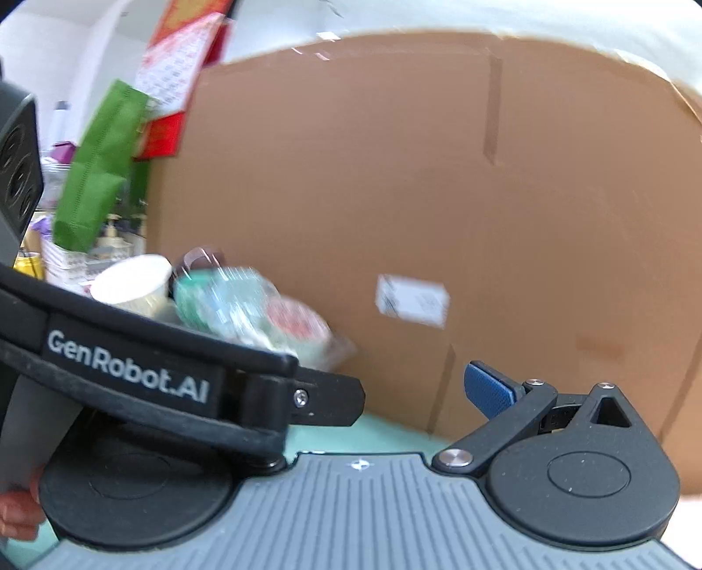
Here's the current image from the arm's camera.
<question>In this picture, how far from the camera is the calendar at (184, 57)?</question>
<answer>About 46.7 cm from the camera.</answer>
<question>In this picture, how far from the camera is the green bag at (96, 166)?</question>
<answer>About 44.7 cm from the camera.</answer>
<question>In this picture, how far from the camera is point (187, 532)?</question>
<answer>About 3.8 cm from the camera.</answer>
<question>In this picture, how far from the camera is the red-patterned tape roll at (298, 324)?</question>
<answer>About 31.9 cm from the camera.</answer>
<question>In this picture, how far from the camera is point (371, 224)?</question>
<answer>About 34.2 cm from the camera.</answer>
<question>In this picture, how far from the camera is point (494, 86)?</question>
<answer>About 25.5 cm from the camera.</answer>
